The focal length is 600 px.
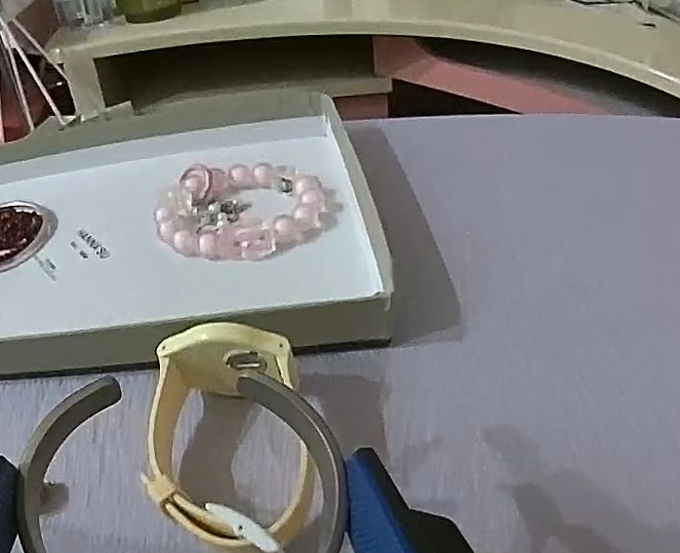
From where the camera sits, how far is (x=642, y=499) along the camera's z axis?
0.608 ft

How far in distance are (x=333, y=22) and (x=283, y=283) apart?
0.456 meters

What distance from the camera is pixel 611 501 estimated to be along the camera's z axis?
0.186 meters

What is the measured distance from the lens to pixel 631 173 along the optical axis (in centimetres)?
34.5

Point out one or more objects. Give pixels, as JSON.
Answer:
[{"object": "open grey bangle", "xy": [173, 520]}]

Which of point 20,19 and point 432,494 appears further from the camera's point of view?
point 20,19

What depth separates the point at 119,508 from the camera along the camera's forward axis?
0.603ft

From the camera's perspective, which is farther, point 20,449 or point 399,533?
point 20,449

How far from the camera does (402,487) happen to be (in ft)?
0.634

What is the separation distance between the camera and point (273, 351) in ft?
0.643

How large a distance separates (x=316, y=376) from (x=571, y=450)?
10.2 cm

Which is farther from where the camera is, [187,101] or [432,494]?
[187,101]

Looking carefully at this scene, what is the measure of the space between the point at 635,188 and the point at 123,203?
30.5 centimetres

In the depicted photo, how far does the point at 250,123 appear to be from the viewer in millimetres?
367

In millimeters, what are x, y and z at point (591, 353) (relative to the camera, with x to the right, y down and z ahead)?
(107, 30, 237)

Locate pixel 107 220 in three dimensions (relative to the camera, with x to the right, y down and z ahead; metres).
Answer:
(-0.127, -0.032, 0.315)

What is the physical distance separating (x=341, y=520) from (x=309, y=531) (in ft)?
0.245

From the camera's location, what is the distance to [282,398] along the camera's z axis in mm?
132
